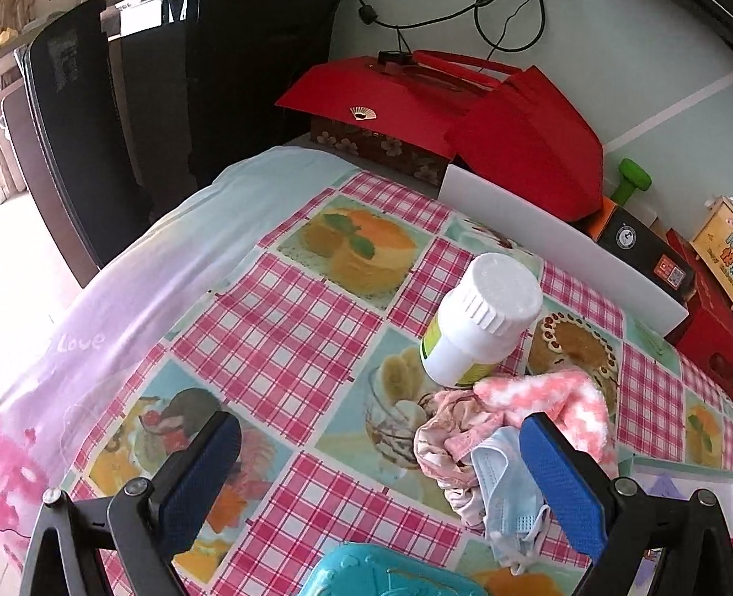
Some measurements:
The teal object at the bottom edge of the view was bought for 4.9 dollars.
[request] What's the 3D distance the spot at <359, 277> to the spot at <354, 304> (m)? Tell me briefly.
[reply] Around 0.029 meters.
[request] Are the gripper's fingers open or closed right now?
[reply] The gripper is open.
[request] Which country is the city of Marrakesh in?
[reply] Marrakesh is in Morocco.
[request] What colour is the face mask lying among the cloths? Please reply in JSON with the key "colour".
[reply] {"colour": "light blue"}
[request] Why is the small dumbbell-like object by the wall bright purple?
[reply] It's green, not purple.
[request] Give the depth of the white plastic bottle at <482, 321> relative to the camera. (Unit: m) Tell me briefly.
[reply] Around 0.179 meters.
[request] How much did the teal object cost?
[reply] The teal object cost 4.9 dollars.
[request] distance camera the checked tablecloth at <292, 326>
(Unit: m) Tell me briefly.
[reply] Maybe 0.257 meters.
